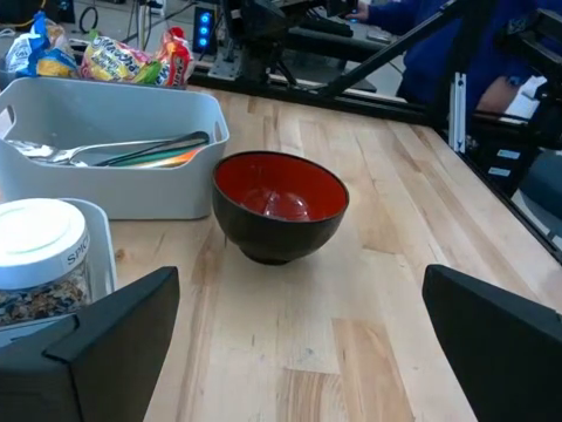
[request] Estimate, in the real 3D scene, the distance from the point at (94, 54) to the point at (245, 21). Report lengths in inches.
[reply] about 7.9 in
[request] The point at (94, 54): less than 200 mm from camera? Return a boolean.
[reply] false
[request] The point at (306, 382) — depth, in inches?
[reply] about 9.5 in
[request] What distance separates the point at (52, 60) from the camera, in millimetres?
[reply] about 388 mm
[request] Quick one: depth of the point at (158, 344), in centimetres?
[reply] about 9.0 cm
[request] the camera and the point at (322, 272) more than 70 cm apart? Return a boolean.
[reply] false
